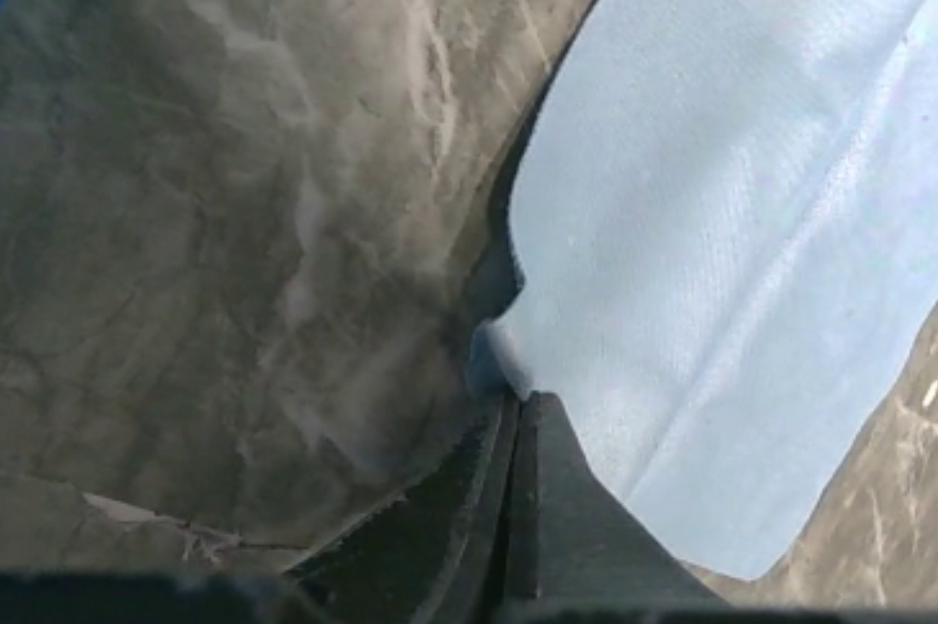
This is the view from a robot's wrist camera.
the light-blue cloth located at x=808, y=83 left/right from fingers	Right by 4.6 cm
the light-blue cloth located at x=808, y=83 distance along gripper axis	5.2 cm
